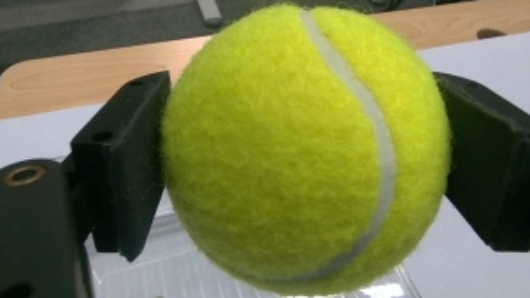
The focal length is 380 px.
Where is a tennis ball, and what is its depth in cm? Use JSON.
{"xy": [306, 127], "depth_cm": 7.4}
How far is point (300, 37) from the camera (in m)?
0.079
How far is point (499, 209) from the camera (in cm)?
8.1
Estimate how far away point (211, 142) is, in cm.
8.1
